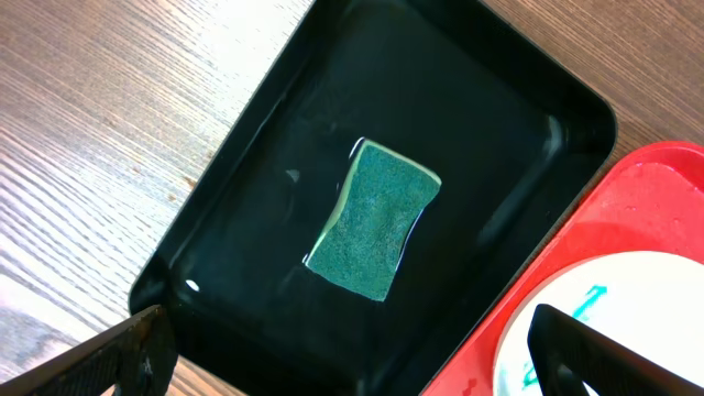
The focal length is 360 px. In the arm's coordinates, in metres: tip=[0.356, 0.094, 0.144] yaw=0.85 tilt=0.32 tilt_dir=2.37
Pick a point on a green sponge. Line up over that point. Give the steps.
Green sponge: pixel (389, 186)
Where the gripper would land: (348, 225)
Gap right in the picture: about 0.025 m
Gap up in the picture: about 0.025 m
Picture right, in the arm's axes = (cos(yaw), sin(yaw)) = (cos(0.85), sin(0.85)) = (0.660, 0.751)
Picture up, in the arm's axes = (-sin(yaw), cos(yaw)) = (-0.751, 0.660)
Move = gap right * picture right + gap up * picture up = 0.025 * (0.660, 0.751) + 0.025 * (-0.751, 0.660) = (-0.002, 0.035) m
Target = tip + move = (0.356, 0.094) + (-0.002, 0.035) = (0.354, 0.129) m
Length of the move = sqrt((-0.002)^2 + 0.035^2) = 0.035 m
Already lined up (within 0.02 m)? 0.035 >= 0.02, so no
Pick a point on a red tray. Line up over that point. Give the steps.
Red tray: pixel (639, 213)
Where the gripper would land: (348, 225)
Gap right in the picture: about 0.207 m
Gap up in the picture: about 0.004 m
Picture right, in the arm's axes = (cos(yaw), sin(yaw)) = (cos(0.85), sin(0.85)) = (0.660, 0.751)
Picture up, in the arm's axes = (-sin(yaw), cos(yaw)) = (-0.751, 0.660)
Move = gap right * picture right + gap up * picture up = 0.207 * (0.660, 0.751) + 0.004 * (-0.751, 0.660) = (0.134, 0.158) m
Target = tip + move = (0.356, 0.094) + (0.134, 0.158) = (0.490, 0.252) m
Length of the move = sqrt(0.134^2 + 0.158^2) = 0.207 m
Already lined up (within 0.02 m)? 0.207 >= 0.02, so no
